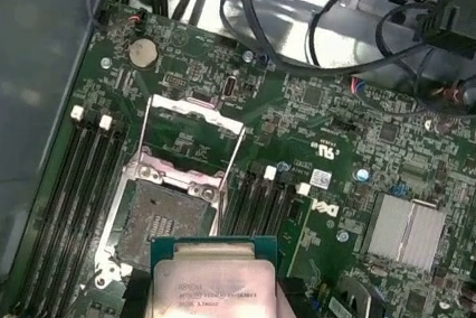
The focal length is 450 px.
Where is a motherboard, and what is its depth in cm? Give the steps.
Pixel: (187, 139)
Edge pixels: (49, 162), (473, 293)
Size in pixels = √((473 - 49)² + (293 - 162)²) = 444 px
Real size ≈ 30.6 cm
Depth = focal length × real size / size in pixels = 450 × 30.6 / 444 = 31.0 cm
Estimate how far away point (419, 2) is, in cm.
30.3
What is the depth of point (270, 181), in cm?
30.0
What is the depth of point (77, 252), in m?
0.308
